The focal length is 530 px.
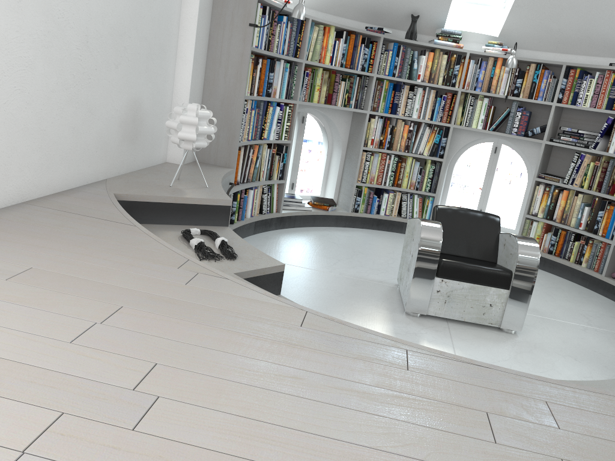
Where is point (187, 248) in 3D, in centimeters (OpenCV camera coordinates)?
(-63, 18, 280)

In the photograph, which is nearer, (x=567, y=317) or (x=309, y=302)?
(x=309, y=302)

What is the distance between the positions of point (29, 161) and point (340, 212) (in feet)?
12.0

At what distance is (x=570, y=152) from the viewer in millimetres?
5497

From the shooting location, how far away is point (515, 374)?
1.64 meters

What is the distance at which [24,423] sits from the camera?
1.08 meters

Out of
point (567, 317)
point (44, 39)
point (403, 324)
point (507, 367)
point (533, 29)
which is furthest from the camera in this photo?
point (533, 29)

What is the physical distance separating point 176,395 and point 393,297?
2.95 m

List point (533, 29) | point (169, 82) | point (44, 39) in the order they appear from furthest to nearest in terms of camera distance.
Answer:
point (533, 29)
point (169, 82)
point (44, 39)

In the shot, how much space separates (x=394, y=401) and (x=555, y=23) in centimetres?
498

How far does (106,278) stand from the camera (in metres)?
1.84

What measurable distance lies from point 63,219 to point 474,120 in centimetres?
450

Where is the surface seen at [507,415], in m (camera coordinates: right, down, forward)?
(0.53, 0.53, 1.41)

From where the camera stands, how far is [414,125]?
577 centimetres

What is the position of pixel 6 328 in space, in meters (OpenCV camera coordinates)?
(-0.80, 0.31, 1.42)

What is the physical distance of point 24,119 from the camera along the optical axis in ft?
8.01

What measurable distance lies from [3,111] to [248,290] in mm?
1360

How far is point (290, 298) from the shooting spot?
12.1 feet

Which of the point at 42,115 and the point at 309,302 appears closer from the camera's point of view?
the point at 42,115

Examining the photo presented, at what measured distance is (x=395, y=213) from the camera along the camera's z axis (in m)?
5.97

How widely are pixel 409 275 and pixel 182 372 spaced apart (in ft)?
8.73

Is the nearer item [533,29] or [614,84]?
[614,84]

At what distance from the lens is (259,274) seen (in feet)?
8.82
